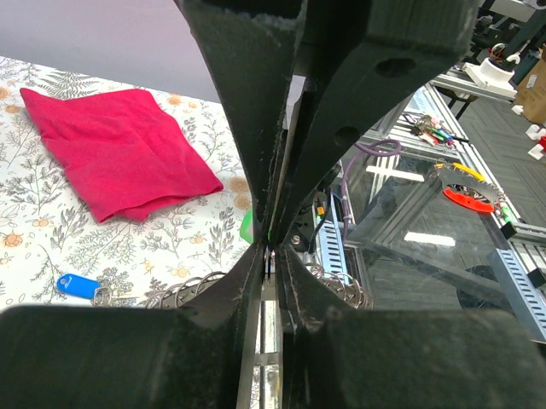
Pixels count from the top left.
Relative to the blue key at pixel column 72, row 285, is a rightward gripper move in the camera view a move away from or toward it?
away from
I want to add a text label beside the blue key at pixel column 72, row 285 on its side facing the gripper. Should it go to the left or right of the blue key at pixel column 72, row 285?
right
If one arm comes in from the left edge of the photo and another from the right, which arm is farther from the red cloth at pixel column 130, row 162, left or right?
right
